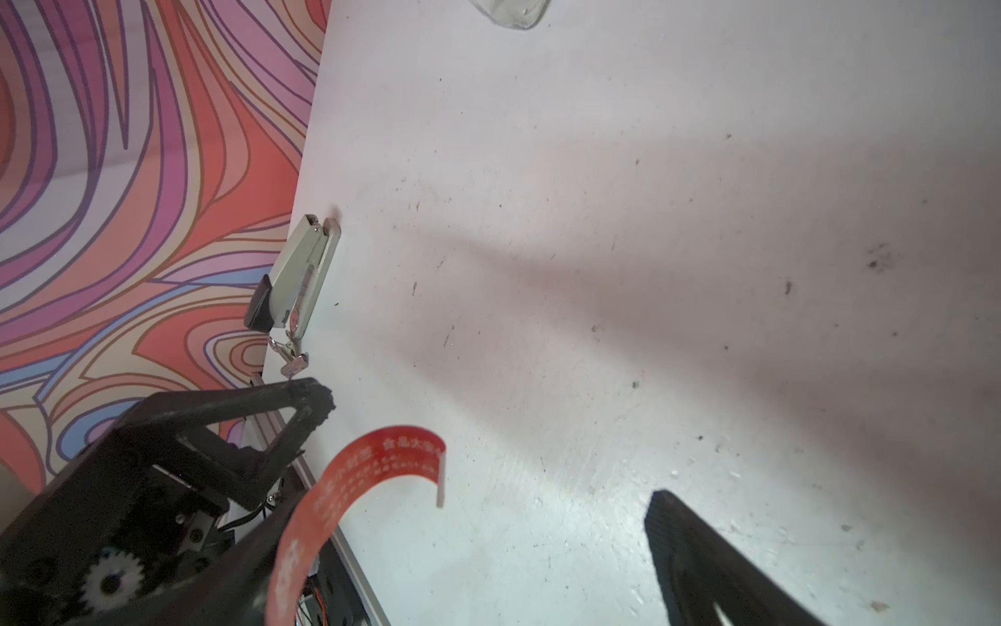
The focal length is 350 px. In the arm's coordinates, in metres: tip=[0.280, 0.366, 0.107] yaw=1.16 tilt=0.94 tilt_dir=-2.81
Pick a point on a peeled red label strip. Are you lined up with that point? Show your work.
Peeled red label strip: at (398, 450)
Going straight down, the gripper lands at: (624, 457)
Gap right in the picture ~ -0.038 m
Gap up in the picture ~ 0.011 m
Picture right, in the arm's axes = (cos(yaw), sin(yaw)) = (cos(1.16), sin(1.16)) = (0.399, 0.917)
Picture up, in the arm's axes = (-sin(yaw), cos(yaw)) = (-0.917, 0.399)
Move = gap right * picture right + gap up * picture up = -0.038 * (0.399, 0.917) + 0.011 * (-0.917, 0.399) = (-0.025, -0.030) m
Target = tip + move = (0.280, 0.366) + (-0.025, -0.030) = (0.255, 0.336) m
Length of the move = sqrt((-0.025)**2 + (-0.030)**2) = 0.039 m
Lined up (within 0.02 m)? 0.039 >= 0.02, so no
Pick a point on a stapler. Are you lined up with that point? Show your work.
Stapler: at (283, 301)
Going straight down, the gripper lands at: (624, 457)
Gap right in the picture ~ -0.366 m
Gap up in the picture ~ 0.113 m
Picture right, in the arm's axes = (cos(yaw), sin(yaw)) = (cos(1.16), sin(1.16)) = (0.399, 0.917)
Picture up, in the arm's axes = (-sin(yaw), cos(yaw)) = (-0.917, 0.399)
Move = gap right * picture right + gap up * picture up = -0.366 * (0.399, 0.917) + 0.113 * (-0.917, 0.399) = (-0.250, -0.291) m
Target = tip + move = (0.280, 0.366) + (-0.250, -0.291) = (0.030, 0.075) m
Length of the move = sqrt((-0.250)**2 + (-0.291)**2) = 0.384 m
Lined up (within 0.02 m)? 0.384 >= 0.02, so no
